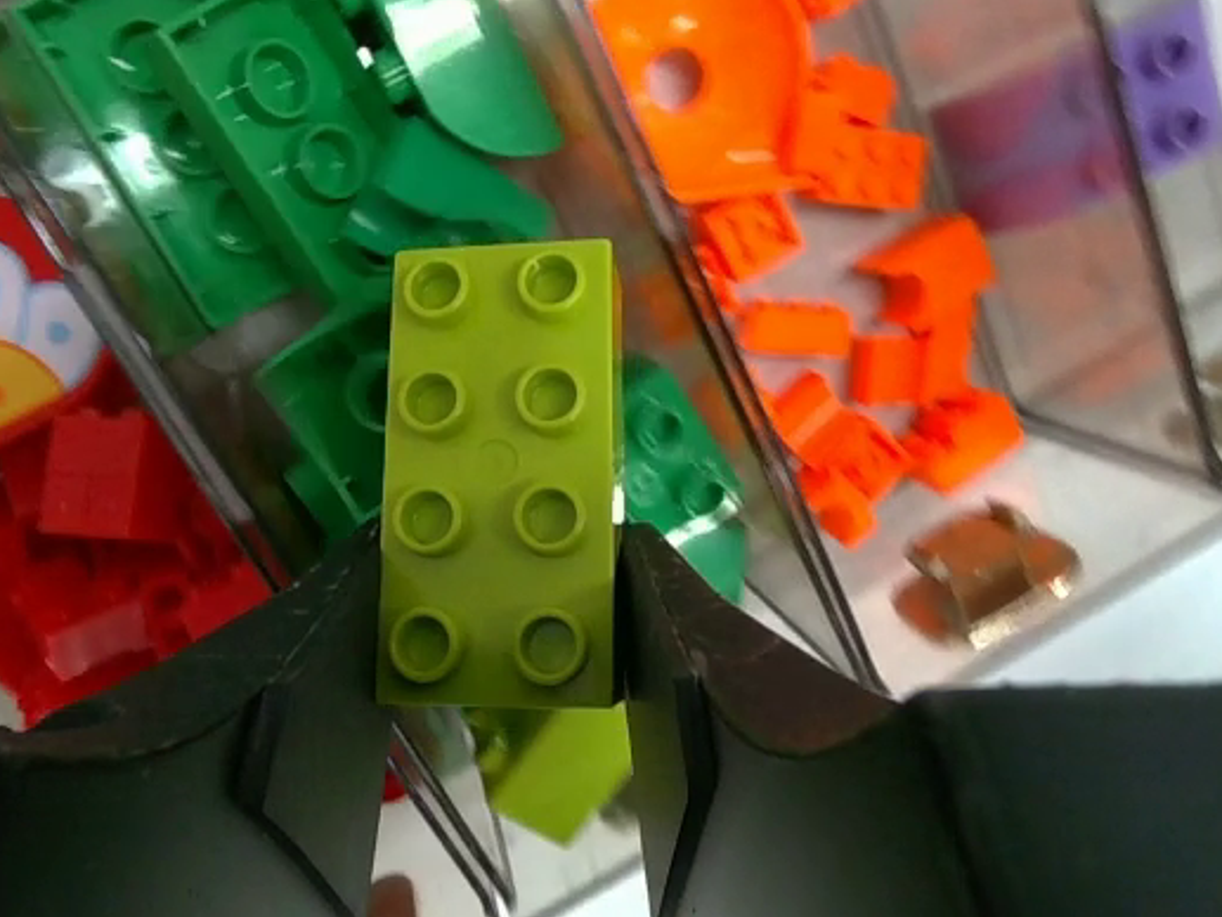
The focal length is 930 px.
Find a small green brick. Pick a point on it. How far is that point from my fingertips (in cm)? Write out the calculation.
Where the fingertips would meet: pixel (506, 539), depth ≈ 14.9 cm
Small green brick: pixel (261, 69), depth ≈ 16.2 cm
Ahead = object depth - fingertip depth = 16.2 - 14.9 = 1.3 cm
Right of the fingertips ≈ -4.4 cm
Down from the fingertips ≈ -8.1 cm
Total distance = √(ahead² + right² + down²) = √(1.3² + (-4.4)² + (-8.1)²) = 9.3 cm
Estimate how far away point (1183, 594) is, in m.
0.261
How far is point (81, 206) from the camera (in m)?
0.164
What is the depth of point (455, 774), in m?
0.169
